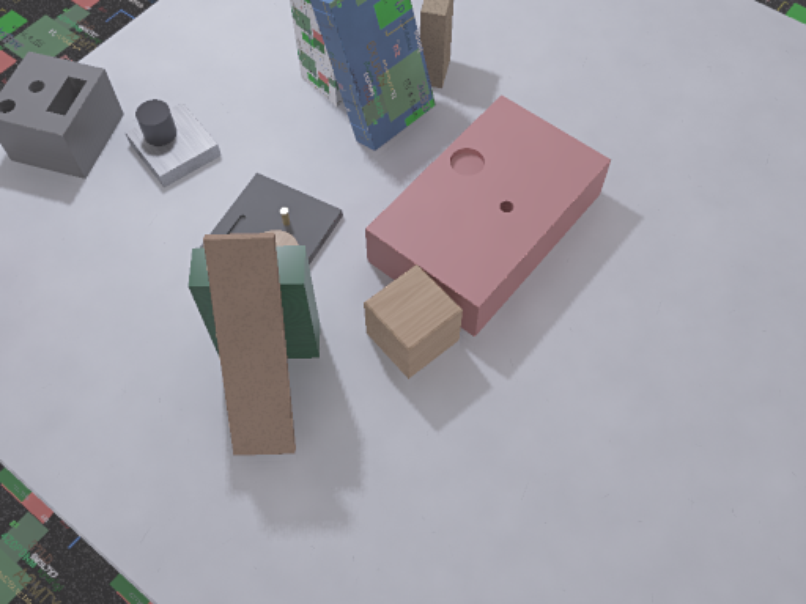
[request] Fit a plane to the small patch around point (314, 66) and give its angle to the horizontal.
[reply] About 90 deg.
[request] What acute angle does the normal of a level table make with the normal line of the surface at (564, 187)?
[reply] About 0 deg.
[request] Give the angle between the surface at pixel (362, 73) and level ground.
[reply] About 72 deg.
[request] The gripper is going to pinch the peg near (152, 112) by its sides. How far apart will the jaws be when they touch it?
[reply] About 31 mm.
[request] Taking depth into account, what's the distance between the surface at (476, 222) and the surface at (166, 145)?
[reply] About 301 mm.
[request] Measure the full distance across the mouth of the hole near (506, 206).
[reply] About 12 mm.
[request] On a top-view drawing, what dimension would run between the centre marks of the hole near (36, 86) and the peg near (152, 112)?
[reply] About 103 mm.
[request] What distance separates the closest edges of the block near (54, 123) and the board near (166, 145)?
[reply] About 21 mm.
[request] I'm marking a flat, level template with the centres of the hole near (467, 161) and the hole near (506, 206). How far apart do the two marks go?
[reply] About 57 mm.
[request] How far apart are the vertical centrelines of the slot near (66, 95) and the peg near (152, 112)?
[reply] About 73 mm.
